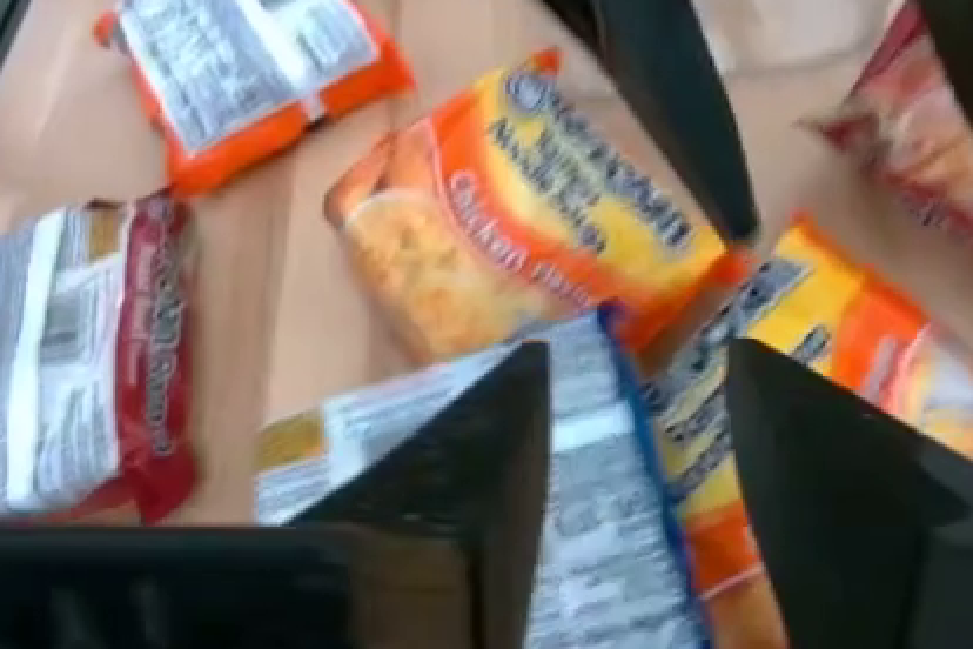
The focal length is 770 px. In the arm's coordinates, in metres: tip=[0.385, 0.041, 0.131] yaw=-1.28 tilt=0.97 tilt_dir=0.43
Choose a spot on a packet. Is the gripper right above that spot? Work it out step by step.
Packet: pixel (259, 55)
Going straight down, the gripper lands at: (684, 531)
Gap right in the picture ≈ -0.168 m
Gap up in the picture ≈ 0.209 m
Picture right, in the arm's axes = (cos(yaw), sin(yaw)) = (cos(-1.28), sin(-1.28)) = (0.287, -0.958)
Picture up, in the arm's axes = (-sin(yaw), cos(yaw)) = (0.958, 0.287)
Move = gap right × picture right + gap up × picture up = -0.168 × (0.287, -0.958) + 0.209 × (0.958, 0.287) = (0.152, 0.221) m
New position = tip + move = (0.385, 0.041) + (0.152, 0.221) = (0.537, 0.262) m
Length of the move = √(0.152² + 0.221²) = 0.268 m
Lined up (within 0.02 m)? 0.268 ≥ 0.02, so no
